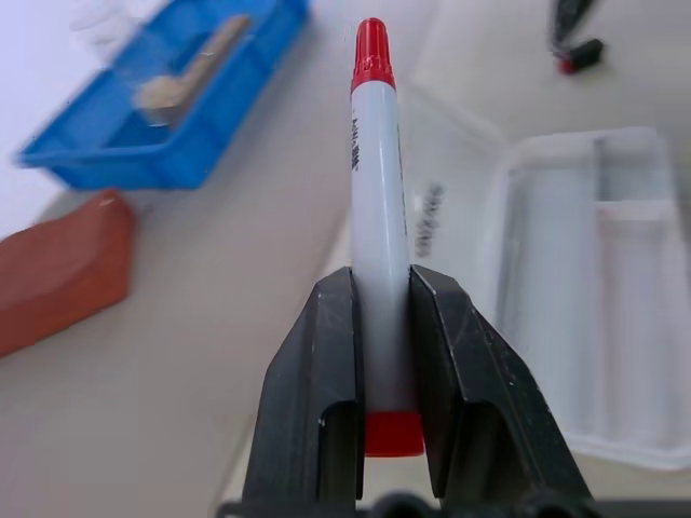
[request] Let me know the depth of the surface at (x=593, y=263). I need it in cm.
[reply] 23.1 centimeters
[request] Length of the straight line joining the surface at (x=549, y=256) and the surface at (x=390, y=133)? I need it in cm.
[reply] 16.7 centimeters
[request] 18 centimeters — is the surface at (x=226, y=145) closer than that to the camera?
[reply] No
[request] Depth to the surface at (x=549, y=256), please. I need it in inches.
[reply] 9.5 inches
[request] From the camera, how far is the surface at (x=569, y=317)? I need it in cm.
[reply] 21.9 centimeters
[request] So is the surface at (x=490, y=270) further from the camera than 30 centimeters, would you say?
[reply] No
